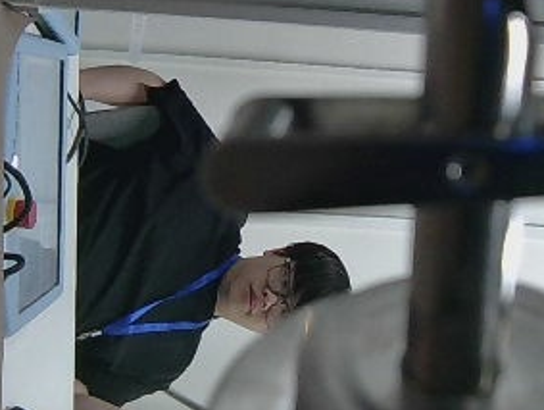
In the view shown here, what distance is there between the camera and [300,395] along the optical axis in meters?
0.16

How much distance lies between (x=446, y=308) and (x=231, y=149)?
0.155 feet

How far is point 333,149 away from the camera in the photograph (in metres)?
0.15

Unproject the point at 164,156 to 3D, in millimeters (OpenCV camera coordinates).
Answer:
(-201, -90, 1679)

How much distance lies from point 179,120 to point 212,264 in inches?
11.17

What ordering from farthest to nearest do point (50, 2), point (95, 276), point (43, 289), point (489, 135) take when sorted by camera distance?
point (95, 276), point (43, 289), point (50, 2), point (489, 135)

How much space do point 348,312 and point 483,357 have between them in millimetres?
31

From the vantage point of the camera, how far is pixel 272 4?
0.54 meters

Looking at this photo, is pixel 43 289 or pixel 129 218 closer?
pixel 43 289

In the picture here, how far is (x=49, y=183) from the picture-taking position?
1009mm

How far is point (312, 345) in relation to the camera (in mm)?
167

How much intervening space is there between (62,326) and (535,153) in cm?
114.5

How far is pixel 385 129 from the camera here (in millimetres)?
160

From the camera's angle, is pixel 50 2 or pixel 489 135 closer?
pixel 489 135

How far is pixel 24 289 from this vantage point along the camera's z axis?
0.93 m

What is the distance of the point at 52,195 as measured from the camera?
3.380ft

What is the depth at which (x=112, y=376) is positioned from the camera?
165.0cm

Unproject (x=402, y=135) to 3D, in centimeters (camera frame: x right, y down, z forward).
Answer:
(2.2, -1.2, 14.9)

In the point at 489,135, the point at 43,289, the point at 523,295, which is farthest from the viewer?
the point at 43,289

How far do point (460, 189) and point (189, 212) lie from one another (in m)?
1.53

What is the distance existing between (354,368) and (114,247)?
1451mm

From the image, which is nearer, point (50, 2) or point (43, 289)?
point (50, 2)

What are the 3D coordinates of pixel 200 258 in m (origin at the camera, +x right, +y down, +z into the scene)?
(-0.134, 0.102, 1.695)
